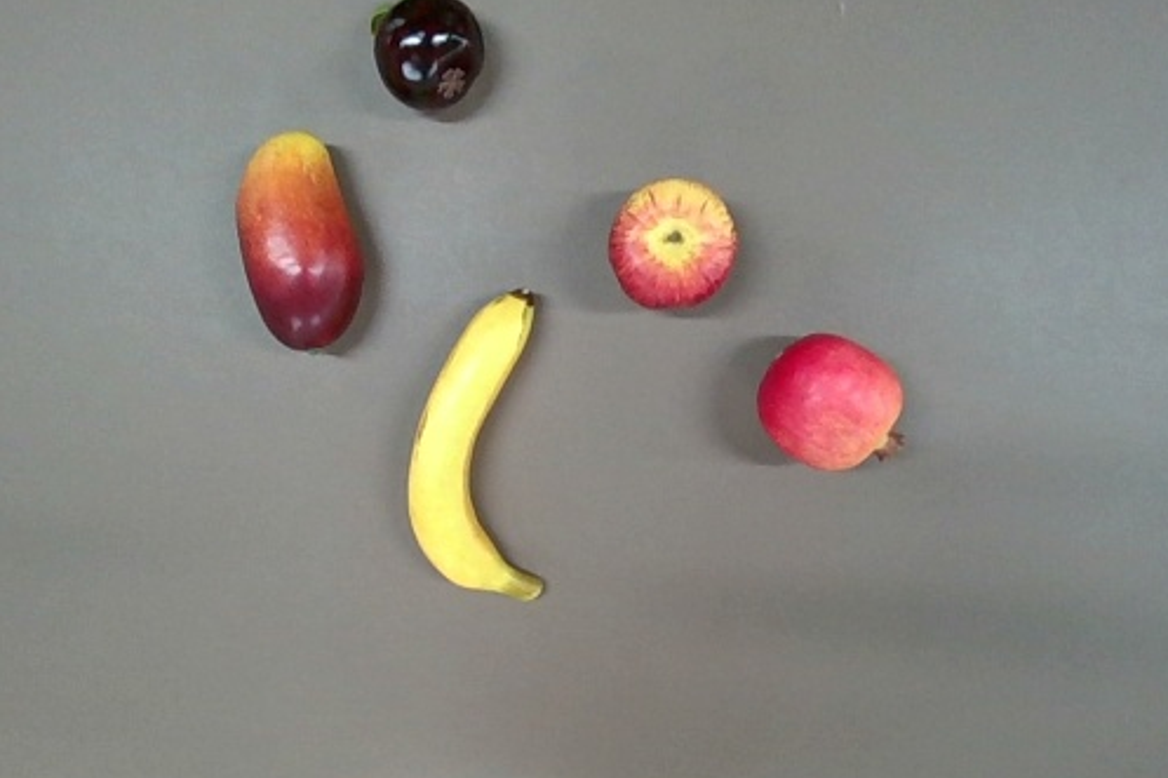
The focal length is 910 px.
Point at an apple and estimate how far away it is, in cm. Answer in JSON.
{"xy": [670, 250], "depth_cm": 48.5}
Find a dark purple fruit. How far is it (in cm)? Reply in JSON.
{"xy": [431, 50], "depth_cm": 48.5}
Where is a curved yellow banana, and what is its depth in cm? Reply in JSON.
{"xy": [452, 537], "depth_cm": 55.5}
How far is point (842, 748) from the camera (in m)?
0.60
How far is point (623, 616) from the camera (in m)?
0.59
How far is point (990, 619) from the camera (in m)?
0.58
